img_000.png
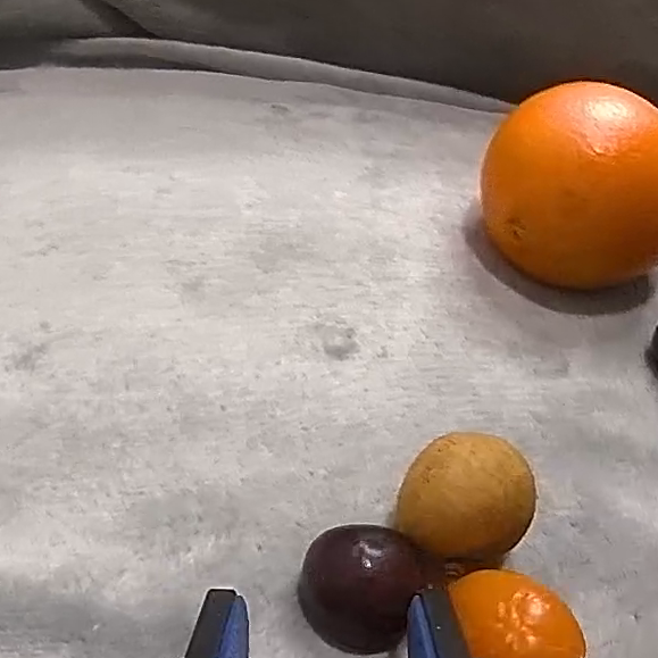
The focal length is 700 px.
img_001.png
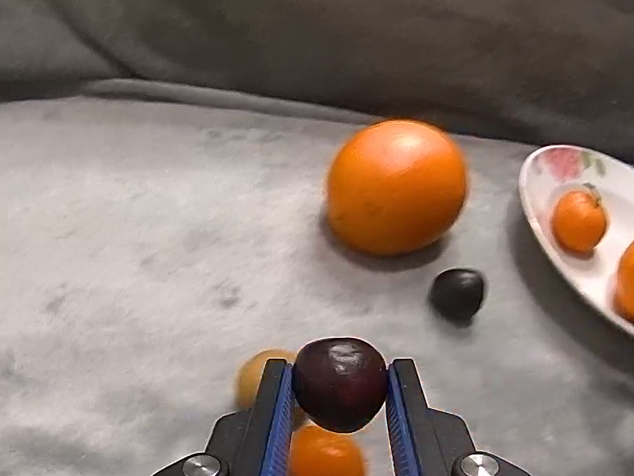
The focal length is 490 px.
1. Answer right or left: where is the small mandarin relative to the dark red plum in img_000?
Right.
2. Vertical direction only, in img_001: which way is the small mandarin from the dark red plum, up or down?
Down.
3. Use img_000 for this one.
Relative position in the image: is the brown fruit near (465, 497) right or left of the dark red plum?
Right.
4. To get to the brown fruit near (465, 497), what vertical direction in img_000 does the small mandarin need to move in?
Up.
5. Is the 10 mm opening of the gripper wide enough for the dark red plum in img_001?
No.
